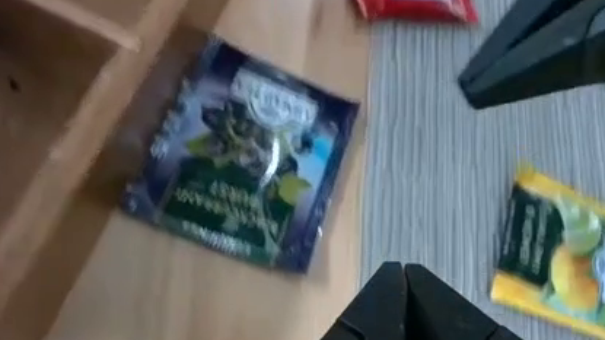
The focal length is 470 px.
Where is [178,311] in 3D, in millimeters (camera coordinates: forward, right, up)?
(153, -39, -45)

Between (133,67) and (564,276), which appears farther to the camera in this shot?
(564,276)

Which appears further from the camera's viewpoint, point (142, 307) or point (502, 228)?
point (502, 228)

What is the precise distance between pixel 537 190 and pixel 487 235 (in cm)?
3.7

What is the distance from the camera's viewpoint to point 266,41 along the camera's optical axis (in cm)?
19.8

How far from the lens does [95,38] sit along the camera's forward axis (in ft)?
0.431

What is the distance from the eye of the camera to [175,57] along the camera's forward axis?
155 mm

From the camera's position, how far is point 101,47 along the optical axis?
133 mm

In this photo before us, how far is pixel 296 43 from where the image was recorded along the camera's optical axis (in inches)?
7.95

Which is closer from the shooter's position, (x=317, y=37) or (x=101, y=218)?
(x=101, y=218)

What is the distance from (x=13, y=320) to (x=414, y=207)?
135 mm

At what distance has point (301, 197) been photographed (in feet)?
0.577

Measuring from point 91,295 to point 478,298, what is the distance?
13.9 cm

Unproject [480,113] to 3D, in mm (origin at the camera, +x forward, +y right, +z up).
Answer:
(215, 84, 27)

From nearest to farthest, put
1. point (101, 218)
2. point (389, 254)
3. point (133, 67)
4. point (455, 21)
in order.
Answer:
point (133, 67)
point (101, 218)
point (389, 254)
point (455, 21)

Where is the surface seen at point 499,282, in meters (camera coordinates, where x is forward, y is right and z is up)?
(0.183, 0.081, -0.046)

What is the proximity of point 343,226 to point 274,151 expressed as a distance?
38 mm

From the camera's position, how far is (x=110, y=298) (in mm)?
150

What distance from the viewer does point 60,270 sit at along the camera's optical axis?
131mm

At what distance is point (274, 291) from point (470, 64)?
0.098 m

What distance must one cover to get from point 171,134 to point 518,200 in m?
0.146

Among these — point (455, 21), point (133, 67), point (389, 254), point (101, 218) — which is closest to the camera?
point (133, 67)

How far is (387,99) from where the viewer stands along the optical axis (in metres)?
0.203
